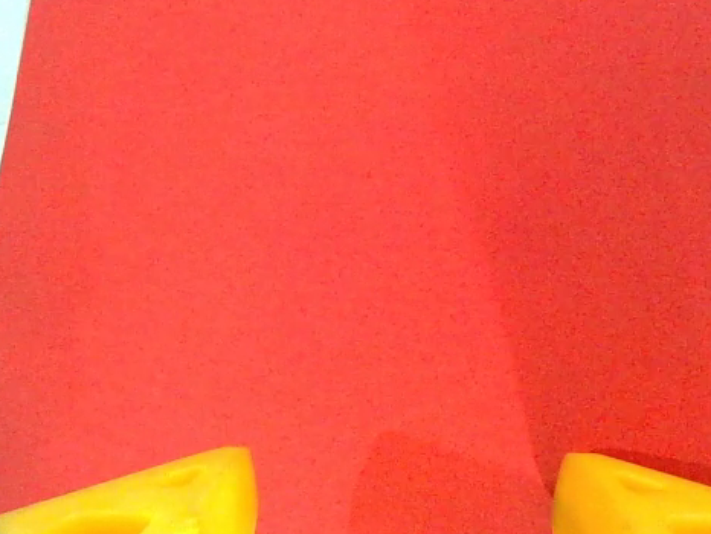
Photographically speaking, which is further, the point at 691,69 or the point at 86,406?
the point at 86,406

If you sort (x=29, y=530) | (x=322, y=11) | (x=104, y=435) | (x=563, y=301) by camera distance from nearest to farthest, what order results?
(x=29, y=530)
(x=563, y=301)
(x=322, y=11)
(x=104, y=435)

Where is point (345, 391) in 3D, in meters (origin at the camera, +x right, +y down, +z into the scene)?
(-0.002, 0.022, 0.110)

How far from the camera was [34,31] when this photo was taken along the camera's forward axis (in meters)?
0.15

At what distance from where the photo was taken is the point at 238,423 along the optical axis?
121 millimetres

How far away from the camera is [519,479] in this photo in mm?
94

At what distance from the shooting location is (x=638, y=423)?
3.39 inches

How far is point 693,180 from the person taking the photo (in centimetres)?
8.4

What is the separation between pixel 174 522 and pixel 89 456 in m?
0.08

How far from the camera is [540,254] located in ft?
0.31

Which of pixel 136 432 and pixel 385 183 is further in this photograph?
pixel 136 432

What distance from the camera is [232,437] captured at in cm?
12.2

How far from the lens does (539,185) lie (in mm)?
94

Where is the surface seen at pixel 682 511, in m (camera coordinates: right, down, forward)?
(0.039, 0.029, 0.068)

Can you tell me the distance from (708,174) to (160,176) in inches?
4.17

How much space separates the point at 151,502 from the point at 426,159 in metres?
0.07
